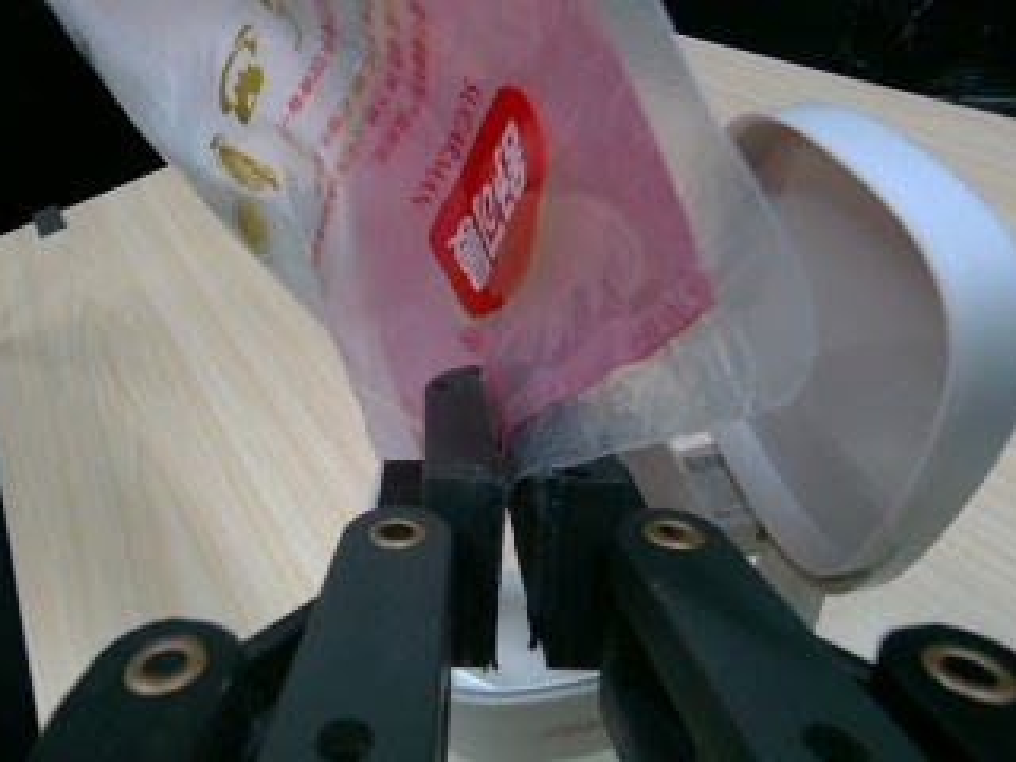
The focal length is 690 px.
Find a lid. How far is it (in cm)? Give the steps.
Position in the image: (862, 465)
Edges: (863, 581), (891, 131)
Size in pixels = sqrt((891 - 863)**2 + (581 - 131)**2) = 451 px
True size ~ 7.1 cm
Depth = focal length * true size / size in pixels = 690 * 7.1 / 451 = 10.9 cm
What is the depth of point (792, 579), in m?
0.15
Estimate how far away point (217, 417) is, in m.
0.35
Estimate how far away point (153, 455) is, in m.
0.34
